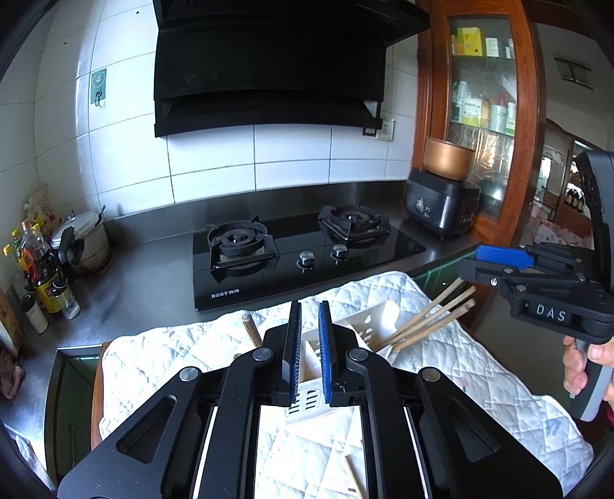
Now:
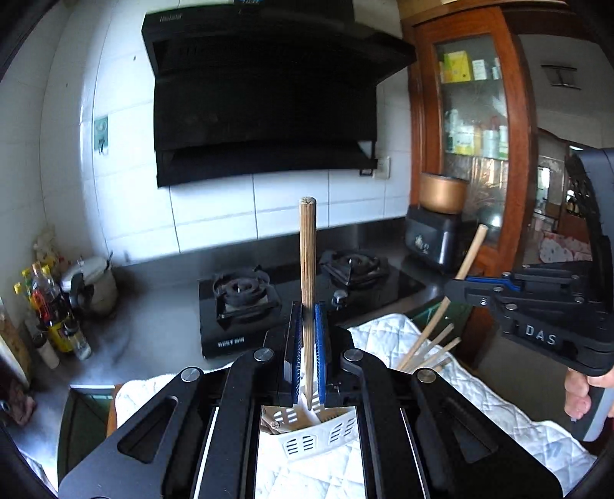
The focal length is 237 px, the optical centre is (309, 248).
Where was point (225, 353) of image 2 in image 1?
[219, 304]
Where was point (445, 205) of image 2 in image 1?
[449, 170]
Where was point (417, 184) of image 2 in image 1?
[420, 148]
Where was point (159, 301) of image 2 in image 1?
[151, 255]
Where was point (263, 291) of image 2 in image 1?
[260, 241]
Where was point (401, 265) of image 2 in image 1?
[401, 226]
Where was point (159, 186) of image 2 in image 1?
[157, 136]
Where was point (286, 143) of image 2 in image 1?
[290, 95]
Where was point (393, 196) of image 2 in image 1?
[395, 158]
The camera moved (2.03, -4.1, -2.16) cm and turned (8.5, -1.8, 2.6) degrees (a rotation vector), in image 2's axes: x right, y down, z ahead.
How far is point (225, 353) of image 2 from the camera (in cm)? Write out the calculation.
Match in image 1: (219, 304)
Lens distortion: too large to triangulate
Depth by eye ≈ 51.5 cm
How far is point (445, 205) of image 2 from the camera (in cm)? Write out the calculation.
Match in image 1: (449, 170)
Lens distortion: too large to triangulate
Depth by eye ≈ 80.3 cm
